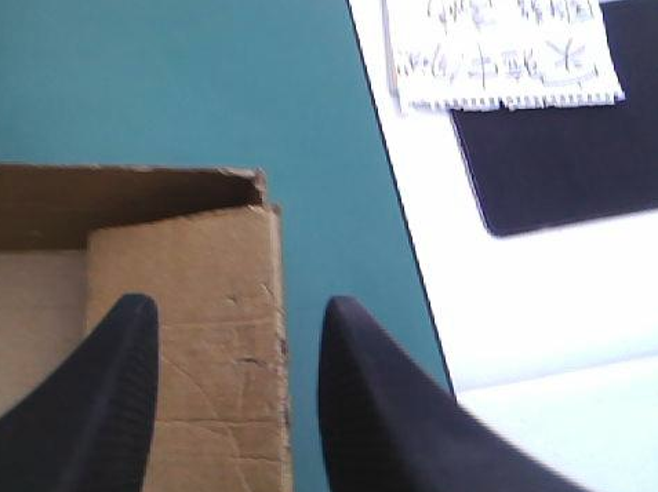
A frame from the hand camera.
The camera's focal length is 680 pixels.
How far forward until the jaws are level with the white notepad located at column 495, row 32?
I'd say 366mm.
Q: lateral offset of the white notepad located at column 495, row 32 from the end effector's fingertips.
Just about 177mm right.
